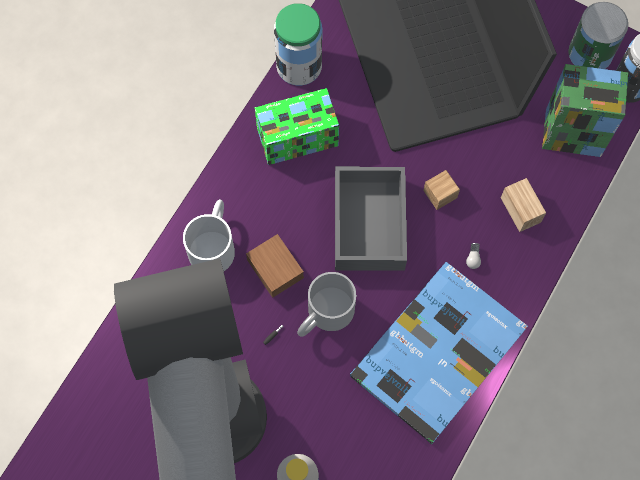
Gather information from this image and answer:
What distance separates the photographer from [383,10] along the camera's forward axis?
6.461 ft

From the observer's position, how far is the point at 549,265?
6.027 feet

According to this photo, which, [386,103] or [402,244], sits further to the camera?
[386,103]

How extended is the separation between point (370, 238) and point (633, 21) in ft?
4.96

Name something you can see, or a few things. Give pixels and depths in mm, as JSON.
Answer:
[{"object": "mug", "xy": [329, 303], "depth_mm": 1812}, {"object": "bulb", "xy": [474, 256], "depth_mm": 1819}]

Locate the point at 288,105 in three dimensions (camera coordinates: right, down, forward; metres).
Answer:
(-0.049, -0.211, 1.836)

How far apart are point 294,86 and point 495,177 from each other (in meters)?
0.36

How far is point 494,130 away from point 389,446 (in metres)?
0.55

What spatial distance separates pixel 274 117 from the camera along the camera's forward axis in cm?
182.9

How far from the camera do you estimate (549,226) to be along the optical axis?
185.8 centimetres

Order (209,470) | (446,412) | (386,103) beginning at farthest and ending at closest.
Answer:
(386,103) > (446,412) > (209,470)

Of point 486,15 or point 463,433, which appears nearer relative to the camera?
point 463,433

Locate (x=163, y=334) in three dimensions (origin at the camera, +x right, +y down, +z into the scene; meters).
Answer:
(-0.164, 0.099, 1.230)

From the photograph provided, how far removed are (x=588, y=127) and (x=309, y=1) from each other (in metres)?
1.41

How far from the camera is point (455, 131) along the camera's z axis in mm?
1898

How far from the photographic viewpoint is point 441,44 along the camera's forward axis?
6.391 ft

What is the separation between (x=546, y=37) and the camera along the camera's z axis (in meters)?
1.73

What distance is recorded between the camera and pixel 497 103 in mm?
1914
